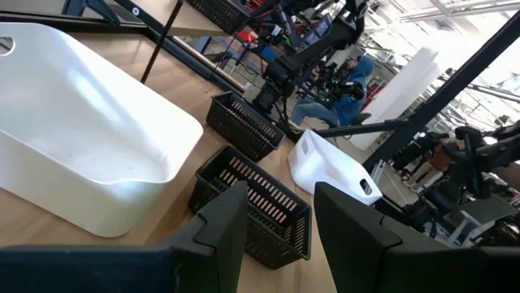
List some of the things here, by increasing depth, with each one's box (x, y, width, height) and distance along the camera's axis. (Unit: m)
- white plastic bin: [0, 23, 202, 214]; 0.288 m
- black plastic basket: [188, 146, 124, 123]; 0.382 m
- black plastic basket: [206, 92, 79, 70]; 0.494 m
- white plastic bin: [288, 129, 94, 76]; 0.539 m

